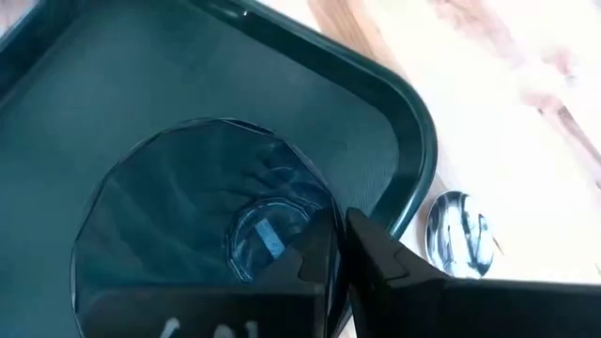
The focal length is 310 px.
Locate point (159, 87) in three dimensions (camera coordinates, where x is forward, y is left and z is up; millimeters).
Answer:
(250, 120, 69)

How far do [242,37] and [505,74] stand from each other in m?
0.209

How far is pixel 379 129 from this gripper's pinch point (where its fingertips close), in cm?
13.3

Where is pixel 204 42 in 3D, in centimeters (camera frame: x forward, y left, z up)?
(25.6, 8.5, 10.9)

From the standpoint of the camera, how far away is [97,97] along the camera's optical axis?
9.96 inches

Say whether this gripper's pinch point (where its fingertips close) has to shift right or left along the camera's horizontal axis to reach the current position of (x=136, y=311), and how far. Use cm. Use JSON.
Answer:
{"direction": "left", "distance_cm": 2.9}

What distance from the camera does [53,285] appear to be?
0.221 metres

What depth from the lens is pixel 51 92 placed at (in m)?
0.259

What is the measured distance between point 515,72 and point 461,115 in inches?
2.15

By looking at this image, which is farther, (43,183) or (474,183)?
(43,183)

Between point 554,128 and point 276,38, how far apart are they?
0.707 ft

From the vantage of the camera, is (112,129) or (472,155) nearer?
(472,155)

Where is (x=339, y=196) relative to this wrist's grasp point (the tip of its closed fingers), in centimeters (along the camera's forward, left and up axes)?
(10.6, -1.5, 0.0)

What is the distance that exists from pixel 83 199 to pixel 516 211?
0.317 metres

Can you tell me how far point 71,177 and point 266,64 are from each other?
180 millimetres

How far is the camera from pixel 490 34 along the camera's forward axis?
0.776ft

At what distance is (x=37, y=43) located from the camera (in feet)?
0.861

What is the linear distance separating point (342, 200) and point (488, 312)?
0.180 m

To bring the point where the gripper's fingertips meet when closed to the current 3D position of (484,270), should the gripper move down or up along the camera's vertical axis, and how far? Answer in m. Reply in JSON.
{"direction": "down", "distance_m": 0.045}

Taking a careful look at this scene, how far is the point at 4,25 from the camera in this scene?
281 mm

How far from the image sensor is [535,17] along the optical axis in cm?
23.6

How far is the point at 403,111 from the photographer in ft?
0.703

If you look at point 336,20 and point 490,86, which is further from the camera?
point 336,20

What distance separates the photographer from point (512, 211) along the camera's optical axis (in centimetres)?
20.4

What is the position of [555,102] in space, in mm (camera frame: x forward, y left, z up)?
(219, -183, 50)
